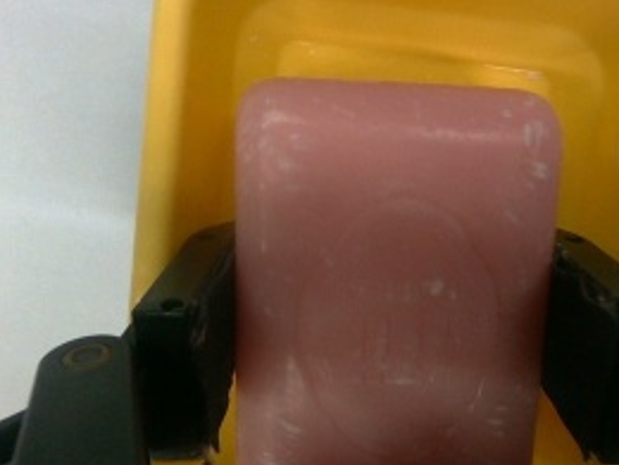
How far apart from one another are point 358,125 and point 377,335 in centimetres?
2.9

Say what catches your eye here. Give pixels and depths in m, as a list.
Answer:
- pink soap bar [394, 299]: 0.073 m
- yellow soap dish [186, 132]: 0.093 m

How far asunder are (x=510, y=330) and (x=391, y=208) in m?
0.025

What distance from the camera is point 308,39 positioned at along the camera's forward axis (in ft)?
0.359

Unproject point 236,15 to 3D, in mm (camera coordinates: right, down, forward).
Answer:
(-14, -41, 99)

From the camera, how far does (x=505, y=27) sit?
99mm

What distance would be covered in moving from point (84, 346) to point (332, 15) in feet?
0.252

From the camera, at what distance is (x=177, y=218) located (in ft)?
0.310

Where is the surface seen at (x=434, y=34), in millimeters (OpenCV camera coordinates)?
(25, -40, 104)

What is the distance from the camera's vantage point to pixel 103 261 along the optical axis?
13.0cm

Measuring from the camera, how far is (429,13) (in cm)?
10.0

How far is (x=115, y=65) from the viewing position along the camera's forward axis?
0.124 m

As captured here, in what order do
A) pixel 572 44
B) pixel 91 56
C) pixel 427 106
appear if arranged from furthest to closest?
1. pixel 91 56
2. pixel 572 44
3. pixel 427 106

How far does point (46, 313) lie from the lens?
133 millimetres

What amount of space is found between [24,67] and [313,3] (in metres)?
0.072

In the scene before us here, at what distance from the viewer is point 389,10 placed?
101 mm

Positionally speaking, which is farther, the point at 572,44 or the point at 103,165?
the point at 103,165

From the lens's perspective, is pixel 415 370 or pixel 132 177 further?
pixel 132 177
